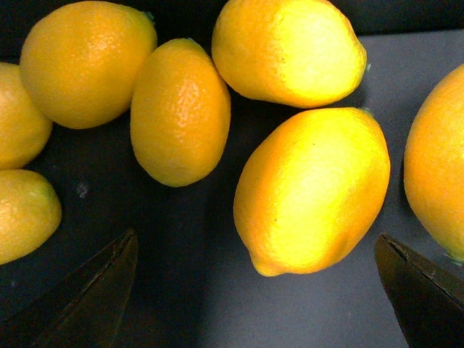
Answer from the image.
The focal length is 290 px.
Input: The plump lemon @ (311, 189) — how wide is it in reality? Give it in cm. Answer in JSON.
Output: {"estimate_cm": 7.0}
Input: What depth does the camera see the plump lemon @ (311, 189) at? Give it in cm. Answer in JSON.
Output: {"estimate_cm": 11.6}
